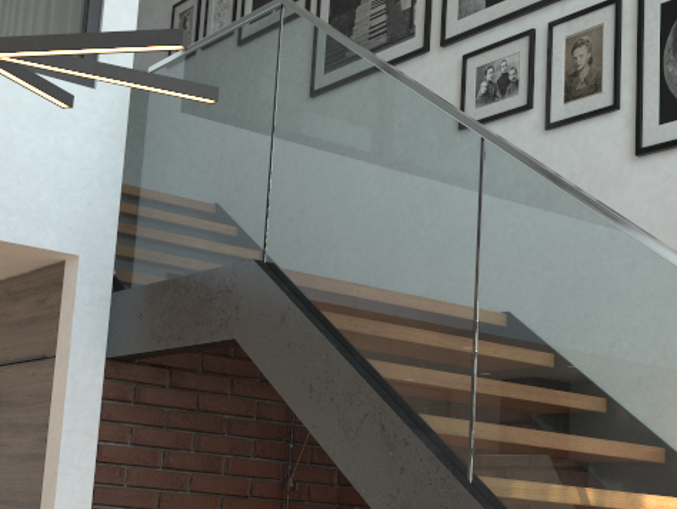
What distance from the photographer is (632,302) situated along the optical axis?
2.99m

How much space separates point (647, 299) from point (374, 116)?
4.12 ft

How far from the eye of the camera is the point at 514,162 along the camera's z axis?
3392 millimetres

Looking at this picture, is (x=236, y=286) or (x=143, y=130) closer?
(x=236, y=286)

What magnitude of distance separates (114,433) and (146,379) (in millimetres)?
263

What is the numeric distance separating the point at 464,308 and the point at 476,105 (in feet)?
6.70

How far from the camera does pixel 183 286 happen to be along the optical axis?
15.1ft

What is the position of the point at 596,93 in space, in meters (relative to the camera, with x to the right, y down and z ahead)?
(0.95, -0.59, 4.80)

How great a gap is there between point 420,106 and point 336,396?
0.89 meters

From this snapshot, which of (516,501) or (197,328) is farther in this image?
(197,328)

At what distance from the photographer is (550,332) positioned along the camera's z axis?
318 cm

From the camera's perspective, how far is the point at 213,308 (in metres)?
4.42

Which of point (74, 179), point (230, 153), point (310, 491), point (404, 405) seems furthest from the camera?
point (310, 491)

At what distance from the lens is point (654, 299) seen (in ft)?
9.65

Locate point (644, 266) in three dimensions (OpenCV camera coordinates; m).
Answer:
(0.70, 0.03, 2.98)

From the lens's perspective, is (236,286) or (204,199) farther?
(204,199)

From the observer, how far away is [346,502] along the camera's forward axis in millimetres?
5574

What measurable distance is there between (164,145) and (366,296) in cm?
156

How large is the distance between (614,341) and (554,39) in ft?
7.46

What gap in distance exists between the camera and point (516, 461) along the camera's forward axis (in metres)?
3.19

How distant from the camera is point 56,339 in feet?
16.6

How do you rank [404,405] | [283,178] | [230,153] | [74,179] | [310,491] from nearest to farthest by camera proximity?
[404,405]
[283,178]
[230,153]
[74,179]
[310,491]

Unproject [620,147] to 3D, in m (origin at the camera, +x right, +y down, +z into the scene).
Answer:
(1.01, -0.38, 4.67)
